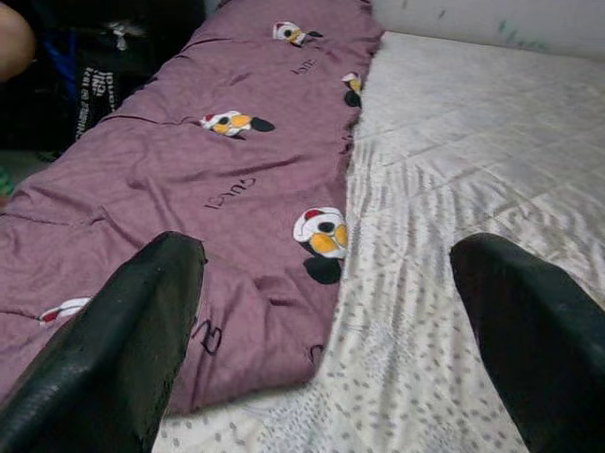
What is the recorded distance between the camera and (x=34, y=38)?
930mm

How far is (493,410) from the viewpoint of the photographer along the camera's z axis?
15.65 inches

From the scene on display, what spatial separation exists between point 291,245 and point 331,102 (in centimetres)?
41.4

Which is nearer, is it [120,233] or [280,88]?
[120,233]

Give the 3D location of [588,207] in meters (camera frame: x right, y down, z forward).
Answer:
(0.484, -0.026, 0.656)

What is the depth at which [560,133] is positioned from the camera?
834 mm

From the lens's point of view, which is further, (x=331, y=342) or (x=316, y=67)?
(x=316, y=67)

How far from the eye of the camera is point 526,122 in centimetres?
86.4

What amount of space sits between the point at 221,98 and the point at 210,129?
0.423 ft

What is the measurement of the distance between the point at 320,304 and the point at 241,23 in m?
0.90

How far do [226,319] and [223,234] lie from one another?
17.1 cm

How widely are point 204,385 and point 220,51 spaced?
2.799 feet

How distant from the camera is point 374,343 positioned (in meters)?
0.45

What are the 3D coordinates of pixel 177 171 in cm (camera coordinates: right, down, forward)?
(-20.2, -8.2, 61.5)

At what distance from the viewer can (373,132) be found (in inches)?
31.09

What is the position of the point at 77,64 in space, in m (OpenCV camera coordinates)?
(-0.664, -0.463, 1.128)

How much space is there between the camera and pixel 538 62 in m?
1.13

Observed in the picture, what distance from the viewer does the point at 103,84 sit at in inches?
44.26

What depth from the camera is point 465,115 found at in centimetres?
86.8

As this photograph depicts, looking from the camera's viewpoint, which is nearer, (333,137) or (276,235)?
(276,235)

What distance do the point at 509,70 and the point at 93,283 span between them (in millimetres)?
1147

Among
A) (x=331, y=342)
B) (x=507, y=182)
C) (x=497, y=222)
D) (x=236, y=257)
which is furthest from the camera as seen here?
(x=507, y=182)

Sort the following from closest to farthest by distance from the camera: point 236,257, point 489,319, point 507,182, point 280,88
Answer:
point 489,319, point 236,257, point 507,182, point 280,88
